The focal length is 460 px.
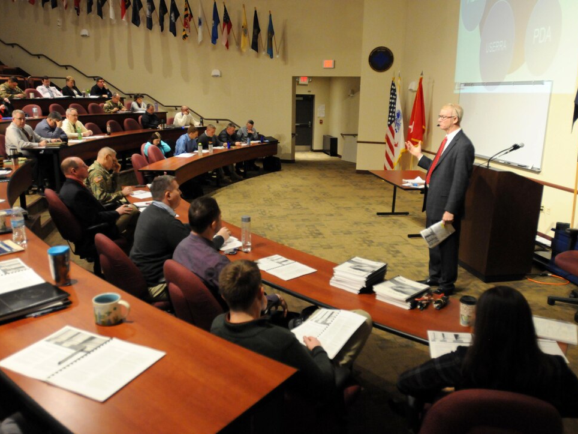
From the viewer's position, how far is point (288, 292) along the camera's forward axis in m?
2.56

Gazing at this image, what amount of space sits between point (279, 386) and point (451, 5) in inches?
311

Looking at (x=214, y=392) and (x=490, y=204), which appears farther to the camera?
(x=490, y=204)

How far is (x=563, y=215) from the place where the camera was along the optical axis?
5023 mm

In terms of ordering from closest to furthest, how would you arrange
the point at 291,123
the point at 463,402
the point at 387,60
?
the point at 463,402, the point at 387,60, the point at 291,123

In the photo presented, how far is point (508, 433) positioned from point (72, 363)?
4.65 feet

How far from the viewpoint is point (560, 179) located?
500cm

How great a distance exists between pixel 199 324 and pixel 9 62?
44.6 feet

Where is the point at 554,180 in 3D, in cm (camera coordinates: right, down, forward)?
(293, -40, 511)

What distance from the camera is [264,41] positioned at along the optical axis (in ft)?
39.5

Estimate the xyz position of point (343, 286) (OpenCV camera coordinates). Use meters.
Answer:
(0.31, 0.39, 2.60)

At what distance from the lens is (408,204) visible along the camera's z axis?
7.69 meters

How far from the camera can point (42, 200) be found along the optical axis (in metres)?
6.26

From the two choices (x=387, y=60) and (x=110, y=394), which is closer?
(x=110, y=394)

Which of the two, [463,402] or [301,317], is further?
[301,317]

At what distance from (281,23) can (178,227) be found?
1020 cm

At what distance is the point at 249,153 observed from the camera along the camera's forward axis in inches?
386

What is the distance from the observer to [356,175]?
10633 millimetres

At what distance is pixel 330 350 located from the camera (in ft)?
6.59

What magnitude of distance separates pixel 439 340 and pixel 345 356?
17.3 inches

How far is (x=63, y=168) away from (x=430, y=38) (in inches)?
283

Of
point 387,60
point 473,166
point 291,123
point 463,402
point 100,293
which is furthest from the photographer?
point 291,123

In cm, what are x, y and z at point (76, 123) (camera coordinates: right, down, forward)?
(-349, -154, 755)
